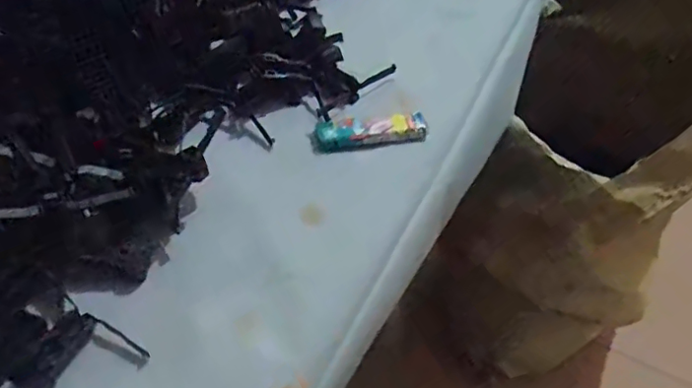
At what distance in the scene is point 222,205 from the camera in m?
0.378

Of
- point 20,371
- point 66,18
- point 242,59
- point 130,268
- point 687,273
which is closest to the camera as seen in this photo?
point 20,371

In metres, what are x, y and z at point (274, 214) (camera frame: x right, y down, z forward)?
(-0.047, 0.013, 0.376)

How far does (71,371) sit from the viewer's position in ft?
1.007

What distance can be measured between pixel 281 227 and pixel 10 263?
15.7 cm

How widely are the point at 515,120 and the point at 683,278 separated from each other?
41.4cm

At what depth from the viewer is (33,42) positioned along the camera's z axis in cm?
36.0

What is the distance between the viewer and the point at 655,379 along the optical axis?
2.902 feet

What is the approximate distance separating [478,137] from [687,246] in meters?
0.430

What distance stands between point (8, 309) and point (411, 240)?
0.798 feet

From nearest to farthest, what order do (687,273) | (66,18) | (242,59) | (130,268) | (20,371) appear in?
1. (20,371)
2. (130,268)
3. (66,18)
4. (242,59)
5. (687,273)

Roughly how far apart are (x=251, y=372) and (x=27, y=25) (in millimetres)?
256

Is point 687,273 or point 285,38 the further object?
point 687,273

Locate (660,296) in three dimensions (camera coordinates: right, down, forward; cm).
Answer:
(44.0, 14.4, 80.1)

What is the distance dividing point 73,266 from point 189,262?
6.5 centimetres

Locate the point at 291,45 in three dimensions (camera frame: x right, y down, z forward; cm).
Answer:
(-4.2, -11.4, 43.9)

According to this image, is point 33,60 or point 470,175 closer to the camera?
point 33,60

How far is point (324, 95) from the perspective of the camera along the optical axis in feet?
1.437

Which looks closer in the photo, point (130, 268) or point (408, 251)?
point (130, 268)

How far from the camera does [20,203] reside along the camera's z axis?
337 millimetres

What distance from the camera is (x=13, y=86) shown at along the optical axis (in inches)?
13.48

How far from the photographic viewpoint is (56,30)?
0.374 m

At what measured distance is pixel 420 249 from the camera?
1.320 feet
